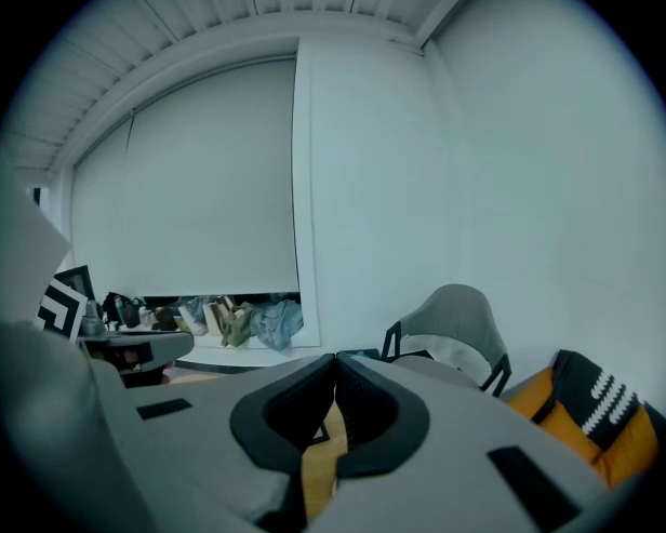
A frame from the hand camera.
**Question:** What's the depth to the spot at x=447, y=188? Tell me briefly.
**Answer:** 91.9 cm.

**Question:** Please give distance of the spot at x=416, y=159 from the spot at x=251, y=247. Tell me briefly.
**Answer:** Straight line: 125.1 cm.

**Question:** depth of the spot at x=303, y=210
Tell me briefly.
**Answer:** 88.4 cm, roughly.

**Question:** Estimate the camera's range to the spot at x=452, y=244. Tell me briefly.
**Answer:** 99.6 cm.

